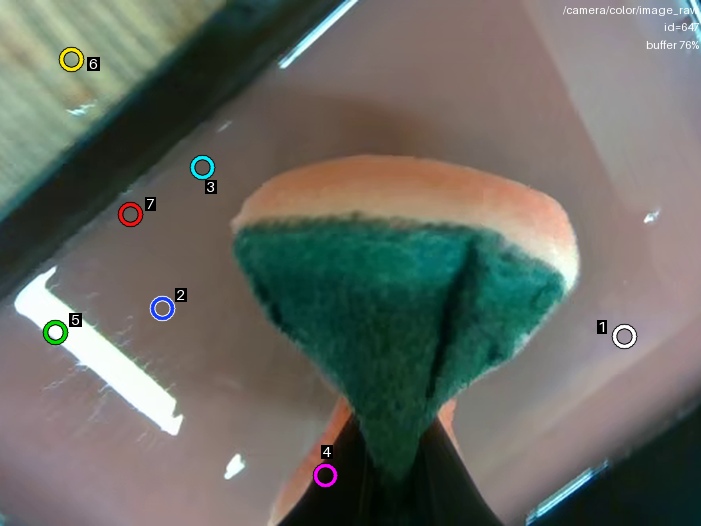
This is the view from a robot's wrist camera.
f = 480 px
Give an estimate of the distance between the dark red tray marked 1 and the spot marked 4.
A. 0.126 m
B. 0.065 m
A
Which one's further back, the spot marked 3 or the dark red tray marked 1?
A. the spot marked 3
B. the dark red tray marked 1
B
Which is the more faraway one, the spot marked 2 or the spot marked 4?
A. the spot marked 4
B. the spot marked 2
B
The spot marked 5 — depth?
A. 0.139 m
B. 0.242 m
A
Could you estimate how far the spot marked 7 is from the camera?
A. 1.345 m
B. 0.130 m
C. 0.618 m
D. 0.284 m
B
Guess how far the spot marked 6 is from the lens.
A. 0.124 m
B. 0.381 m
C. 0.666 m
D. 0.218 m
A
